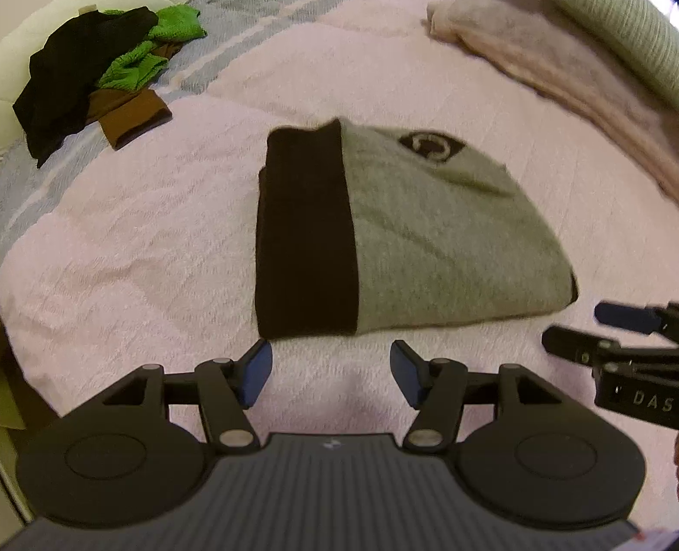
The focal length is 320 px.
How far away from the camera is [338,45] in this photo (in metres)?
0.419

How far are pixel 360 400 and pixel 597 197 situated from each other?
0.393 m

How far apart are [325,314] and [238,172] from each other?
0.179 metres

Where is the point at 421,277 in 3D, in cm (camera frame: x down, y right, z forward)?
(0.1, 6.0, 23.1)

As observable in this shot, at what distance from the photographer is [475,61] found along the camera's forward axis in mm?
425

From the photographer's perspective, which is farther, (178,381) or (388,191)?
(388,191)

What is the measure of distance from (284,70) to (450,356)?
0.417m

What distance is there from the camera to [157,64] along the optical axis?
0.387 metres

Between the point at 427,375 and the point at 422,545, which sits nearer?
the point at 422,545

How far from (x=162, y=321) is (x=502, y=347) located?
0.927ft

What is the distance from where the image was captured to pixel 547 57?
365 mm

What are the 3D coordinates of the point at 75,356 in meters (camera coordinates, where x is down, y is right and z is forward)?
(0.073, -0.242, 0.214)

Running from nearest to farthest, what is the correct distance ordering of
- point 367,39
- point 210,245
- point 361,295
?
point 361,295 → point 210,245 → point 367,39

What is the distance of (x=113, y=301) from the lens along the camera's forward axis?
24.0 cm

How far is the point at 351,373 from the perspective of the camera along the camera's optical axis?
230 millimetres

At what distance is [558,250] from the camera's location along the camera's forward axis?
25.9cm

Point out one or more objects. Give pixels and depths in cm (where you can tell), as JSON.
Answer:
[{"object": "pink bedspread", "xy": [124, 235], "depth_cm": 26.7}, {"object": "pale green cushion", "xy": [634, 42]}, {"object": "beige blanket", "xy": [578, 80], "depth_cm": 36.0}]

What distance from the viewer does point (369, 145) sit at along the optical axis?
0.272m
